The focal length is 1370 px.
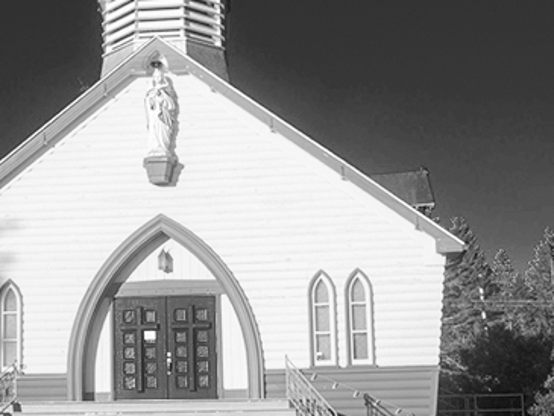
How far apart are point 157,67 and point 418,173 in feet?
25.3

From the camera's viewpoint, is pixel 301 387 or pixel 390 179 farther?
pixel 390 179

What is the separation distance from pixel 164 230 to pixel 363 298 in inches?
183

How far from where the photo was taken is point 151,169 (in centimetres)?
3062

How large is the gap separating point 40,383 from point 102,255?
3.19 m

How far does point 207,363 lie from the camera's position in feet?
102

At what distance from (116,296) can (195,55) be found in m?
7.59

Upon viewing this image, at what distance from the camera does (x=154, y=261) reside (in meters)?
31.3

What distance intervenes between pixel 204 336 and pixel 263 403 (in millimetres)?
3243

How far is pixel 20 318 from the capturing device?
3057 cm

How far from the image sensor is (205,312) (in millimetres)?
31167

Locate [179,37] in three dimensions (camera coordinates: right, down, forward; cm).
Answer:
(-251, -443, 3553)

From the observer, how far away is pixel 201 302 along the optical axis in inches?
1227

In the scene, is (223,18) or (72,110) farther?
(223,18)

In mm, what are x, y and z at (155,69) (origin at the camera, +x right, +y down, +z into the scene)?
(-2800, -3216, 31623)

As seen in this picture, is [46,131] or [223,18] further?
[223,18]

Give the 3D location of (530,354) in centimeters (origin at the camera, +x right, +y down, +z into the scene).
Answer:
(745, 436, 4218)

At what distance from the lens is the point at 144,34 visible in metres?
35.4

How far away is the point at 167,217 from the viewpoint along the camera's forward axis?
101 feet

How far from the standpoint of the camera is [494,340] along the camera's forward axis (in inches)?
1722

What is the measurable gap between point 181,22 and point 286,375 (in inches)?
411
